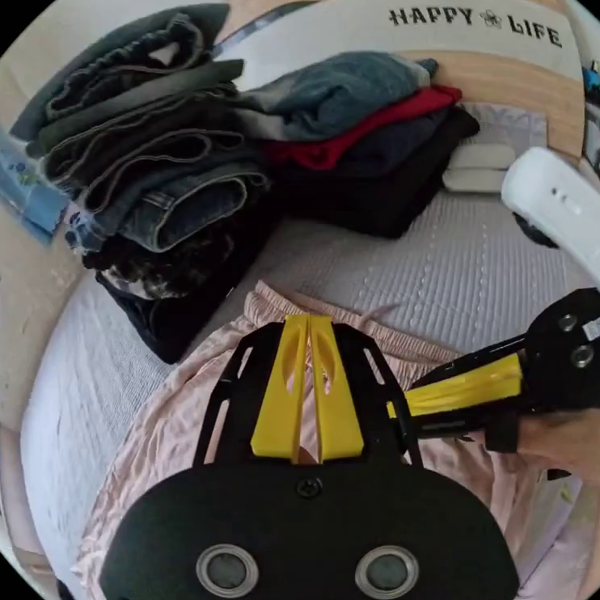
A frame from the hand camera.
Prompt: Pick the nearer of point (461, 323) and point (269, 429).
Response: point (269, 429)

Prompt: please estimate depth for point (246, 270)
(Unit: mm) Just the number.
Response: 392

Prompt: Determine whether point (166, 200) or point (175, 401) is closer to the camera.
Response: point (166, 200)

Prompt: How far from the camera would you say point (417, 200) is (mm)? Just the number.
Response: 293

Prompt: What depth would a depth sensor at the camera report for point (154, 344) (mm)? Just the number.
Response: 322

